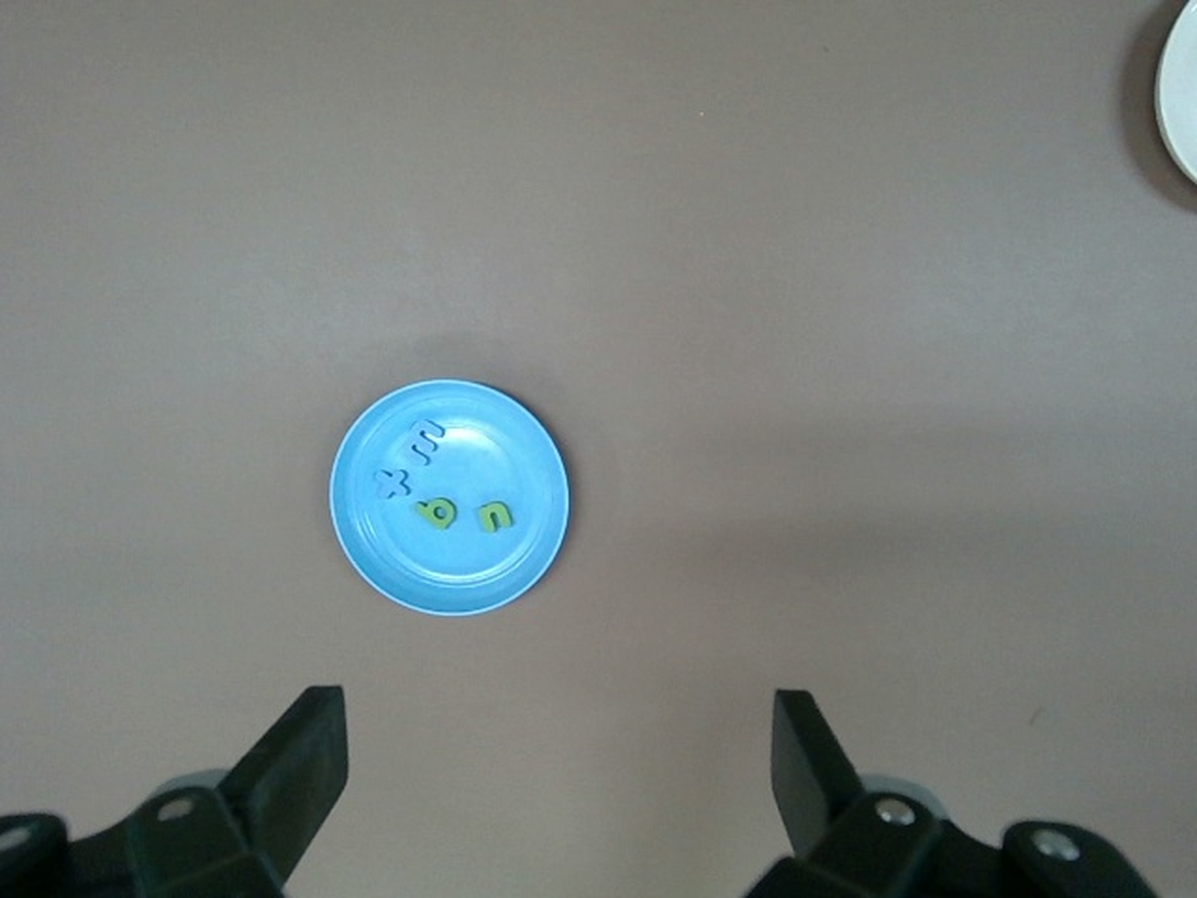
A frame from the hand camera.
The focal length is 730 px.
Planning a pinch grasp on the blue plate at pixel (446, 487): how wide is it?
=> Somewhere near 0.199m.
